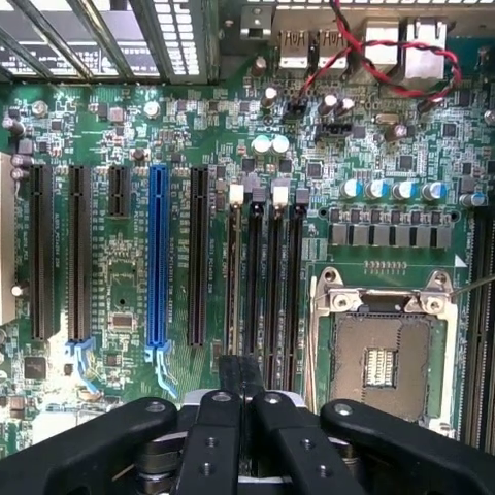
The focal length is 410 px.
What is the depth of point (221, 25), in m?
0.177
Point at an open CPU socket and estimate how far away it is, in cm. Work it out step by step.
Pixel: (382, 360)
Endpoints: (332, 350), (454, 353)
Span in the image = sqrt((454 - 332)**2 + (353 - 350)**2) = 122 px
True span ~ 6.3 cm
Depth = focal length * true span / span in the image = 410 * 6.3 / 122 = 21.2 cm
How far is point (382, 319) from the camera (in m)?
0.206
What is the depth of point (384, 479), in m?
0.093
